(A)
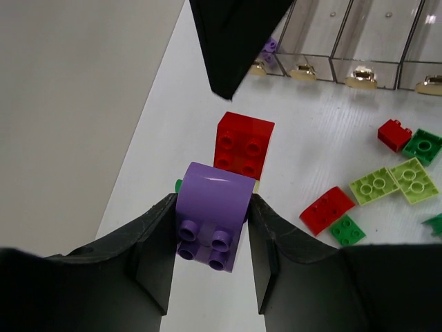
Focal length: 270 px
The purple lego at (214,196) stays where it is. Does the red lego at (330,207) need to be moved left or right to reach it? left
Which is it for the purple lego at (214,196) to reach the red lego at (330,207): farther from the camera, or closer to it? farther
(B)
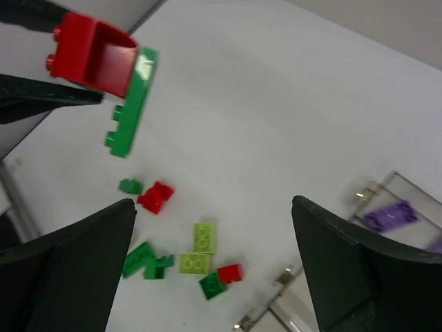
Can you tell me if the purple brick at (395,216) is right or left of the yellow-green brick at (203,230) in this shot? right
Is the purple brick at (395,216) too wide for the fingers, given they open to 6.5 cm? No
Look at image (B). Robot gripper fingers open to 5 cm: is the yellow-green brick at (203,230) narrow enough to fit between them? Yes
